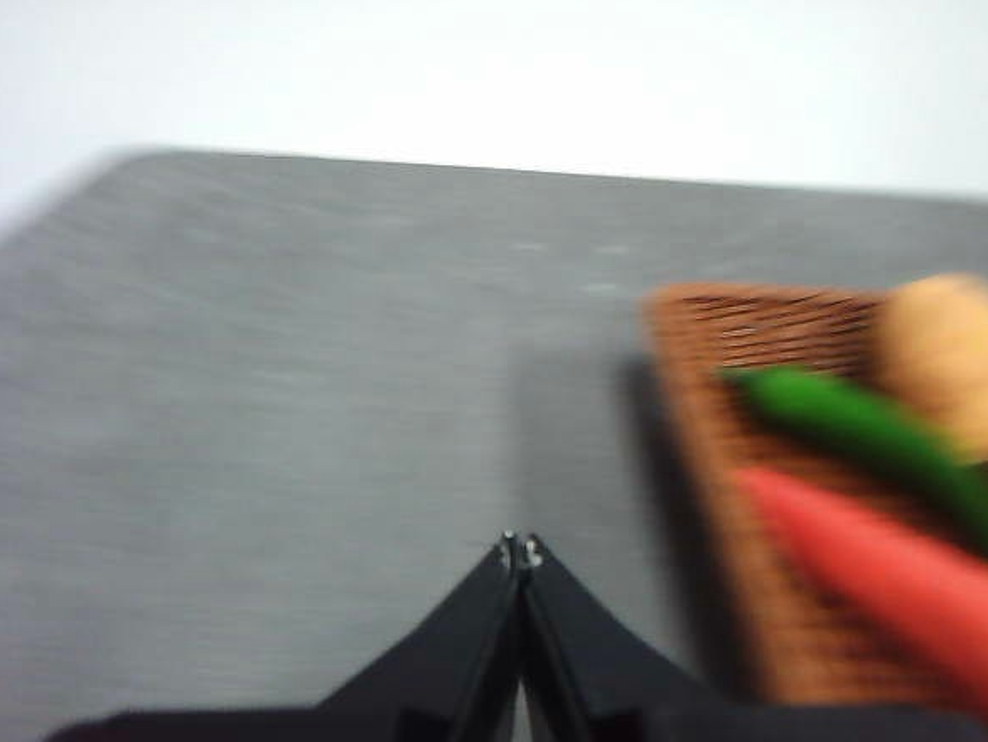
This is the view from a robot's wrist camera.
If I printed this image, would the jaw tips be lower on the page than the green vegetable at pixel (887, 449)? yes
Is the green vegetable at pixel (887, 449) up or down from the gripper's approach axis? down
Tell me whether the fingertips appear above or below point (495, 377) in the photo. below
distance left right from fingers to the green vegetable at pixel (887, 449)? 16.1 centimetres right
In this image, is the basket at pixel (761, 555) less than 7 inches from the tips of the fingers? yes
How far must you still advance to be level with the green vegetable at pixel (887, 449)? about 19.4 centimetres
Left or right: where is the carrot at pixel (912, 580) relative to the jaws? right
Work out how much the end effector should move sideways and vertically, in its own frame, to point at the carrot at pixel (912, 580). 13.3 centimetres right, 7.6 centimetres down
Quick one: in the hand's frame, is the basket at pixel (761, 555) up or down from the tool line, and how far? 5.0 centimetres down
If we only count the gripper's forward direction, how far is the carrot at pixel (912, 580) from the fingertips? about 10.9 centimetres
